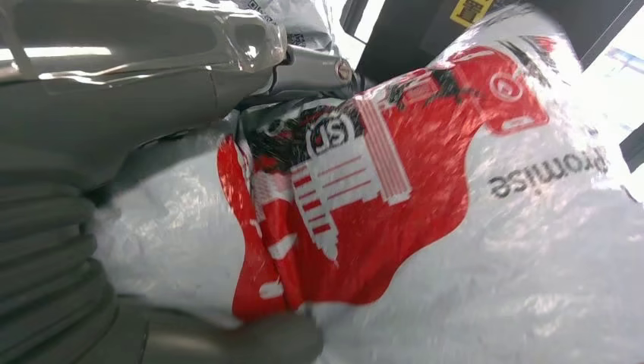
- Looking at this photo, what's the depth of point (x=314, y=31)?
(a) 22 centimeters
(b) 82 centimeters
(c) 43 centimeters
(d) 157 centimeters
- (a)
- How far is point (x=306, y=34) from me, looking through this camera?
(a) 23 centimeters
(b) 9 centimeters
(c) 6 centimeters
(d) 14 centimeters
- (a)
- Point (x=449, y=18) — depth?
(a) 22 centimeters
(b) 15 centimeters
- (a)
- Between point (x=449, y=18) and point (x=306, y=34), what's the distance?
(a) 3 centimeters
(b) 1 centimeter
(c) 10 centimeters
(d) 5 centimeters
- (c)
